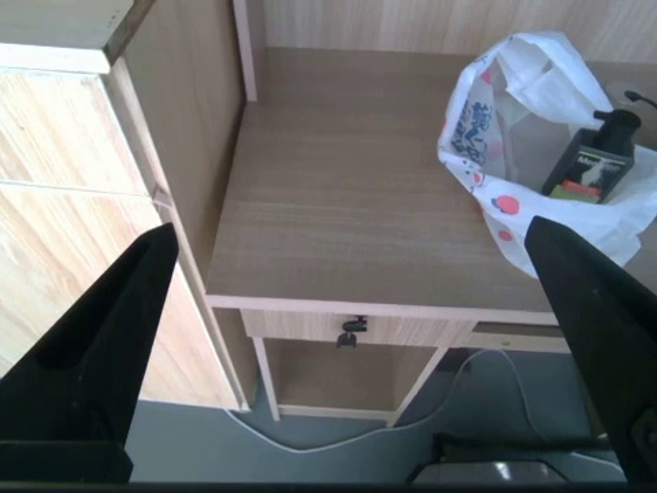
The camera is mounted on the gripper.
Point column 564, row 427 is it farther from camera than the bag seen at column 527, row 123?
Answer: yes
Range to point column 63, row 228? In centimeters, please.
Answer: 47.3
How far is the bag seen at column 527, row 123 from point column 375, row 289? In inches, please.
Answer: 13.8
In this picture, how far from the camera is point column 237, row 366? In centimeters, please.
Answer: 85.6
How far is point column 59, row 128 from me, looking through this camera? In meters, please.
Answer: 0.356
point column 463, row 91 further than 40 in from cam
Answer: no
